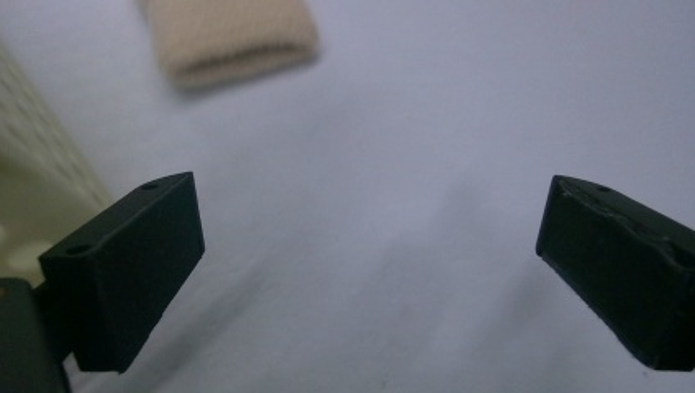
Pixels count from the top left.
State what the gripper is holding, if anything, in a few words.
Nothing; the jaws are open and empty.
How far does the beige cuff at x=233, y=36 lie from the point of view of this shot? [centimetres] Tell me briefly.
Looks like 15.1 cm.
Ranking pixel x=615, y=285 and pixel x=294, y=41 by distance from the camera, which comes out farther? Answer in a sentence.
Pixel x=294, y=41, it's more distant.
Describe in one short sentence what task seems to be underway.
The open gripper is above a pale surface, perhaps to pick up a soft item, but the task isn't clear.
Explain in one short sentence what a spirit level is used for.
A spirit level is used to check whether a surface is perfectly horizontal or vertical.
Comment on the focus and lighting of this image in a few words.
Dim and blurry, with a cool tint.
